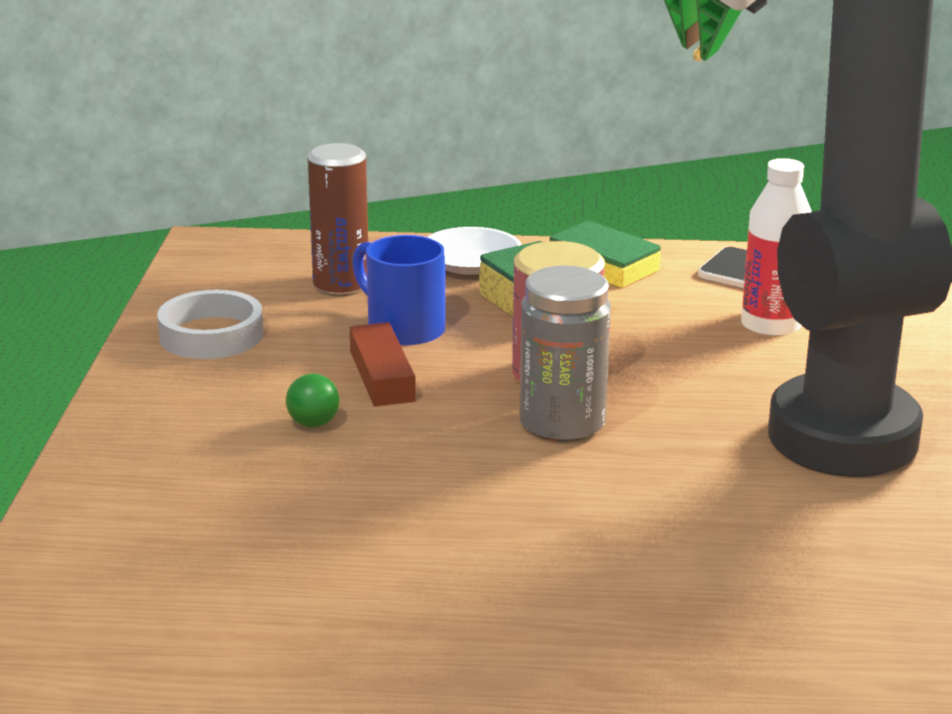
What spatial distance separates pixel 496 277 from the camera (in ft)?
5.022

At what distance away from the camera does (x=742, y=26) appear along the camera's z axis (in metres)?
4.284

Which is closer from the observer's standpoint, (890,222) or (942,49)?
(890,222)

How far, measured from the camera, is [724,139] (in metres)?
4.411

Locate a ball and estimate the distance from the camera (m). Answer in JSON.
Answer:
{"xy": [312, 400], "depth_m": 1.314}

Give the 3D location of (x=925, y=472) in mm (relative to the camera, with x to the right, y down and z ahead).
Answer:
(344, 88, 1282)

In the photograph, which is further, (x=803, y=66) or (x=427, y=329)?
(x=803, y=66)

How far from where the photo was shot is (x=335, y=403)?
1326 millimetres

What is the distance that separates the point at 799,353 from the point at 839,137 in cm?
30.7

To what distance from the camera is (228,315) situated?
59.81 inches

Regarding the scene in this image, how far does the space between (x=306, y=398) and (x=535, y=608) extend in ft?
0.959

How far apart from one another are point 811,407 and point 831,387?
29mm

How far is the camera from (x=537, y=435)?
4.341 ft

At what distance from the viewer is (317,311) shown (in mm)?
1533

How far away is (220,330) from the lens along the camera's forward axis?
144.2cm

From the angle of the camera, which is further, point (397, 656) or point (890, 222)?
point (890, 222)

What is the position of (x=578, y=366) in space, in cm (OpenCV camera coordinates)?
(7.9, 0.7, 128.5)

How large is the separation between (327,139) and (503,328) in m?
2.588
